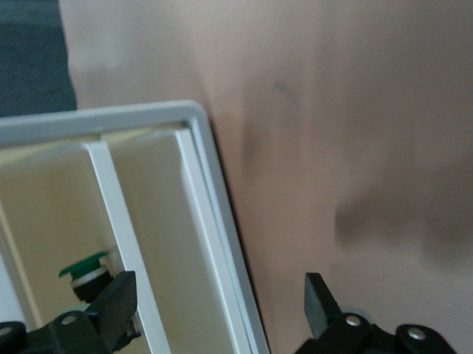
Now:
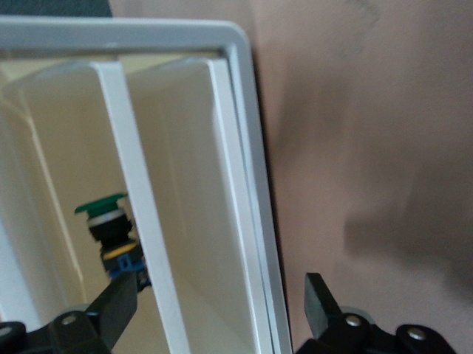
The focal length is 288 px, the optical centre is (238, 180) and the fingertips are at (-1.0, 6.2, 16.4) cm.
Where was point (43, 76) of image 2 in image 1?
[36, 157]
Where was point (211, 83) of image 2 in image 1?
[179, 148]
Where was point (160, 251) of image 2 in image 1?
[148, 296]
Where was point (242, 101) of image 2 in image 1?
[205, 160]
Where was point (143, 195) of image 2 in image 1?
[129, 248]
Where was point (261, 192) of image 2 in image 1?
[228, 226]
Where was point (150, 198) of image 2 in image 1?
[136, 249]
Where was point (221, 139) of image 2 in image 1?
[190, 190]
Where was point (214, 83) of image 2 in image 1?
[181, 148]
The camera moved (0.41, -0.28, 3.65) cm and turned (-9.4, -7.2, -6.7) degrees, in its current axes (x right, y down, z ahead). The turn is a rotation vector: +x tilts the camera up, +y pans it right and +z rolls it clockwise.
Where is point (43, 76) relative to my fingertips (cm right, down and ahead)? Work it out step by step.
Same point in image 1: (36, 157)
Lens distortion: small
Without the rotation = (36, 157) rotated by (9.4, 7.2, 6.7) degrees = (87, 91)
Shift in x = 87 − 43 = 44 px
Pixels from centre = 87 − 238 = -151 px
Depth = (focal length × move right − pixels from centre × move ahead) / shift = (288 × 0.41 − (-151) × 3.65) / 44 = (118.08 − (-551.15)) / 44 = 669.23 / 44 = 15.2 cm
Right of the camera ≈ -10.4 cm
Down from the camera ≈ -5.6 cm
From the fingertips = (right, down, depth) − fingertips = (-10.4, -5.6, 15.2) − (-1.0, 6.2, 16.4) = (-9.4, -11.8, -1.2) cm
Would the fingertips close on that exact spot? no
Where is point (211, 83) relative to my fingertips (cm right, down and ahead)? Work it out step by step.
Same point in image 1: (179, 148)
Lens distortion: small
Without the rotation = (179, 148) rotated by (9.4, 7.2, 6.7) degrees = (222, 95)
Shift in y = 95 − 83 = 12 px
Pixels from centre = 95 − 180 = -85 px
Depth = (focal length × move down − pixels from centre × move ahead) / shift = (288 × (-0.28) − (-85) × 3.65) / 12 = (-80.64 − (-310.25)) / 12 = 229.61 / 12 = 19.1 cm
Right of the camera = (x − centre x) × depth / focal length = (211 − 238) × 19.1 / 288 = -1.8 cm
Down from the camera = (y − centre y) × depth / focal length = (83 − 180) × 19.1 / 288 = -6.4 cm
From the fingertips = (right, down, depth) − fingertips = (-1.8, -6.4, 19.1) − (-1.0, 6.2, 16.4) = (-0.8, -12.6, 2.7) cm
Would the fingertips close on that exact spot? no
